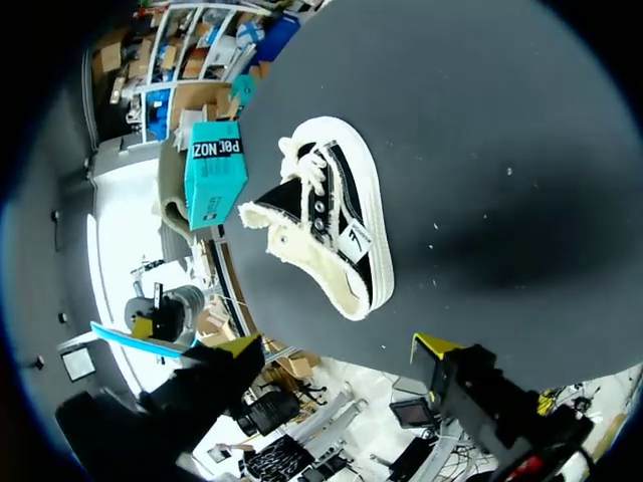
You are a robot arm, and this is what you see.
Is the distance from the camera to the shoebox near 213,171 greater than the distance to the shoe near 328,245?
yes
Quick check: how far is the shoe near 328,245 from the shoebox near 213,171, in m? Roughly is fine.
About 0.43 m apart.
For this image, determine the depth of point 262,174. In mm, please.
It's 433 mm away.
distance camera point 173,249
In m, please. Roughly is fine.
Somewhere near 2.37 m.
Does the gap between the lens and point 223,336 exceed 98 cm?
yes
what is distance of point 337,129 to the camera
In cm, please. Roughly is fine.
About 22 cm.
